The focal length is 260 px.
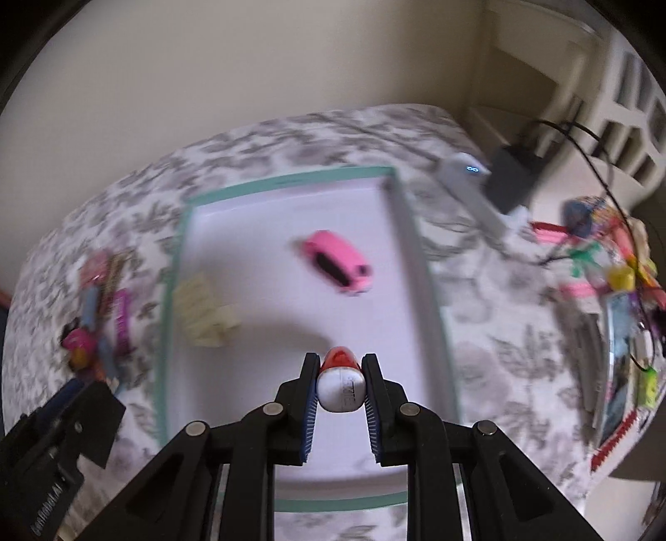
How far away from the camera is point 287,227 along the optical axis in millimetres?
249

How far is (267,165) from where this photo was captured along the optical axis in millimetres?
297

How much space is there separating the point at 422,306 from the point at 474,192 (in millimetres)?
144

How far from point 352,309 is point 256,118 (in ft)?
1.25

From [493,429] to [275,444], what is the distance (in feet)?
0.22

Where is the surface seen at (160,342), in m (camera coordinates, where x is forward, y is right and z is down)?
(0.180, -0.152, 0.042)

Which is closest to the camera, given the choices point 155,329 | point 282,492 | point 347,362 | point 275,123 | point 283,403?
point 283,403

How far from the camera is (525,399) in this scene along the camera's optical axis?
169mm

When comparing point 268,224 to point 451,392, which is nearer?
point 451,392

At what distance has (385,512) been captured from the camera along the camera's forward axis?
0.14 m

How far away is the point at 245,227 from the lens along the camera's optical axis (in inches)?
9.98

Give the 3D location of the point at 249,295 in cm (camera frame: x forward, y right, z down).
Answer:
(22.2, -7.9, 0.2)

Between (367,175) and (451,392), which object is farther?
(367,175)

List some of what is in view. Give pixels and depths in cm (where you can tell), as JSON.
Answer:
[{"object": "pink watch", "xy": [335, 264]}, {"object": "red-capped white tube", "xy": [341, 384], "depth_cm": 9.7}]

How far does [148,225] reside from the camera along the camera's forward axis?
0.903ft

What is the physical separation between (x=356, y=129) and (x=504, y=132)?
1.003 ft

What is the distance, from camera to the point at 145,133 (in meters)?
0.31

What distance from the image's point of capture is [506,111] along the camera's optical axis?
36.2cm
